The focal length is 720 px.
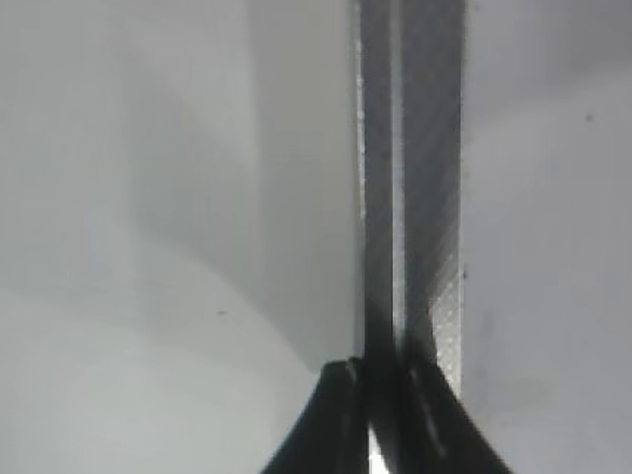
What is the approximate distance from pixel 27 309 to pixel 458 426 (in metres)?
0.071

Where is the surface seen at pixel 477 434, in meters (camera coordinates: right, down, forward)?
(0.021, 0.025, 0.092)

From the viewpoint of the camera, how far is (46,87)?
11.1 cm

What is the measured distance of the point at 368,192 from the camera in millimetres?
105

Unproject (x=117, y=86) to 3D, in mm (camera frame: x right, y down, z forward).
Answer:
(-29, -22, 111)

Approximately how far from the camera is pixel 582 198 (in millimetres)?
108

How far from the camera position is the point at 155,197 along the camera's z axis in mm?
115

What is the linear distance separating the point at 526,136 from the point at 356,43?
28 millimetres

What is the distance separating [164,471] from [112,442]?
0.033 ft

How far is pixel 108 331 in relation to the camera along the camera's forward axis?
0.122 metres

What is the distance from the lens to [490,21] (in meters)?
0.099

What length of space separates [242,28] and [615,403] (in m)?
0.087

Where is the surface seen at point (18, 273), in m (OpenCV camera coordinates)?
(-0.047, 0.006, 0.119)

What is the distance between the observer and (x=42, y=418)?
0.126m

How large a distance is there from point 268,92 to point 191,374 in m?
0.049

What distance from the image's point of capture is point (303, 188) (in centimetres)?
11.4

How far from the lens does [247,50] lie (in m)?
0.108

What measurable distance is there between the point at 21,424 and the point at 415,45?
3.53 inches
